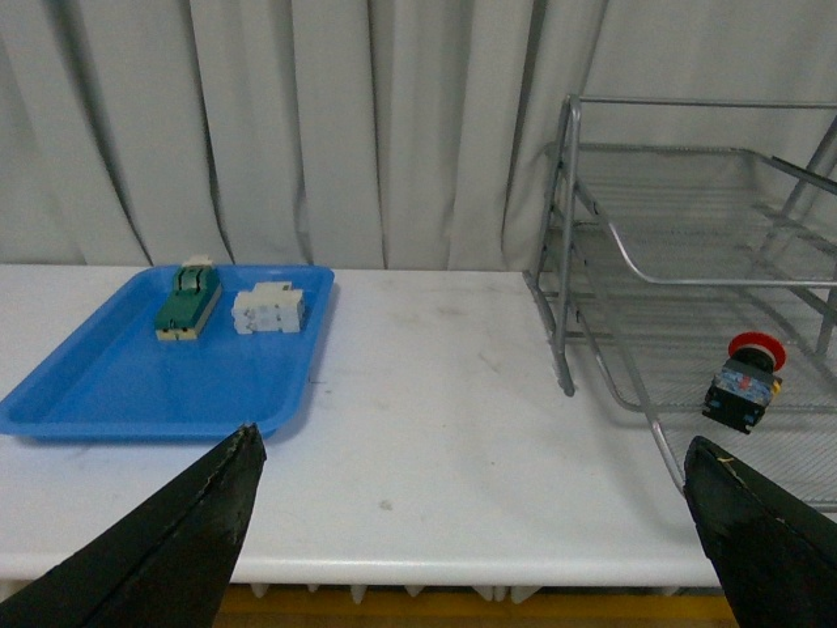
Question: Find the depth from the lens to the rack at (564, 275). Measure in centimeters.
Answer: about 55.7 centimeters

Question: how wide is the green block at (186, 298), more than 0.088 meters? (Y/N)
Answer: N

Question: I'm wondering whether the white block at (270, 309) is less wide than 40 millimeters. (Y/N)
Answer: N

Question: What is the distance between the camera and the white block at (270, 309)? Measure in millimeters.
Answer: about 607 millimeters

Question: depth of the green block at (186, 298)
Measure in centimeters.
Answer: about 63.0 centimeters

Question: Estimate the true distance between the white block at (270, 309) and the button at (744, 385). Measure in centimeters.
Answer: about 47.3 centimeters

